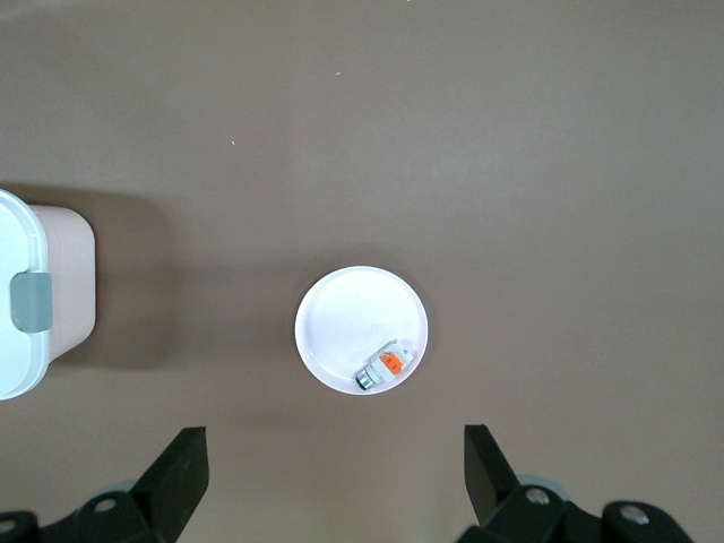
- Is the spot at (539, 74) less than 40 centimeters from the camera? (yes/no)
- No.
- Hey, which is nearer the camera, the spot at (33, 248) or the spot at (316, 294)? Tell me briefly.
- The spot at (33, 248) is nearer the lens.
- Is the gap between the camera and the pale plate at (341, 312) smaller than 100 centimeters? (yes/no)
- Yes.
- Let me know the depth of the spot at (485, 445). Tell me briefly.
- Depth: 13.0 centimeters.
